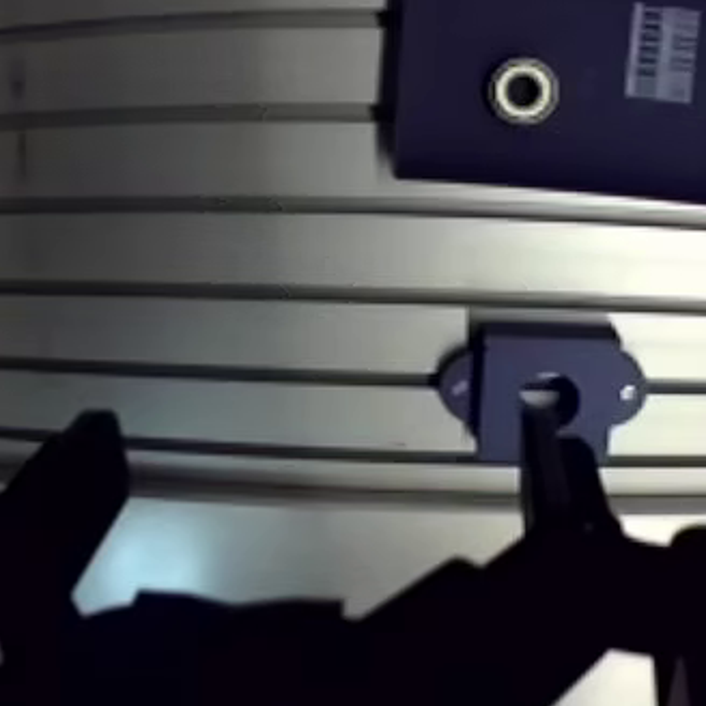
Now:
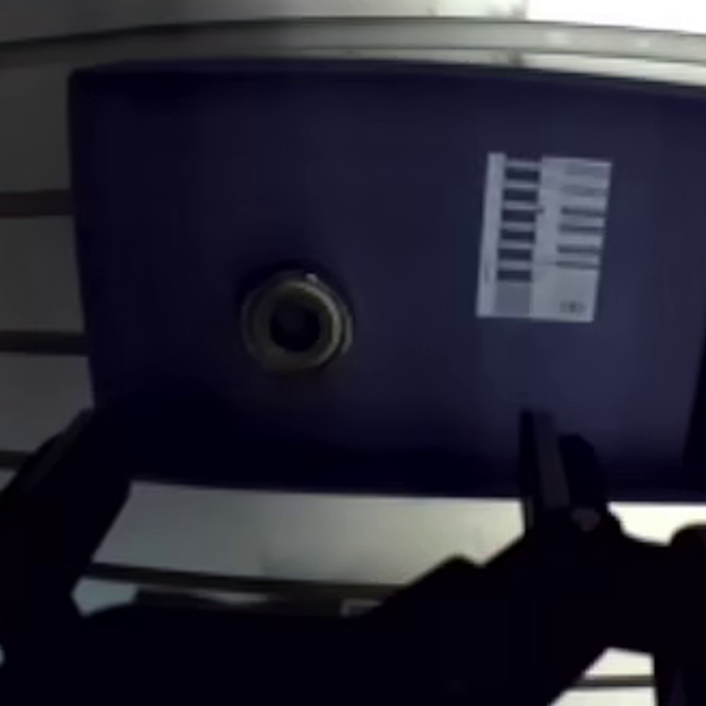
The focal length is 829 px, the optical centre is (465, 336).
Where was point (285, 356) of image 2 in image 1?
[513, 109]
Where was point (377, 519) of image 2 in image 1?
[550, 239]
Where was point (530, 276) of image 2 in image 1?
[655, 74]
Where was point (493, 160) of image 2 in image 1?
[637, 6]
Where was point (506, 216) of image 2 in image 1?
[643, 38]
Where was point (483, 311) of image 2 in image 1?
[628, 92]
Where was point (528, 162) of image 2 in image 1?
[655, 8]
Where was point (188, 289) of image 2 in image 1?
[450, 71]
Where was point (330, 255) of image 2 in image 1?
[542, 53]
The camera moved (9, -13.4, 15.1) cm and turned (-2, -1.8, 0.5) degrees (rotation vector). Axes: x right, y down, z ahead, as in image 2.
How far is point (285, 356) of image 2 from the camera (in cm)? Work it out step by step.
Match in image 1: (513, 109)
Lens distortion: too large to triangulate
Depth by eye ~ 24.3 cm
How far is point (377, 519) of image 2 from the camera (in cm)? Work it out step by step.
Match in image 1: (550, 239)
Lens distortion: small
Without the rotation = (550, 239) rotated by (2, 1.8, -0.5) degrees = (576, 208)
Disparity in y = 208 - 519 = -311 px
Pixels from centre = 208 - 336 = -128 px
Depth = (focal length * move down - pixels from centre * move ahead) / disparity = (829 * (-13.4) - (-128) * 15.1) / (-311) = (-11108.6 - (-1932.8)) / (-311) = -9175.8 / (-311) = 29.5 cm
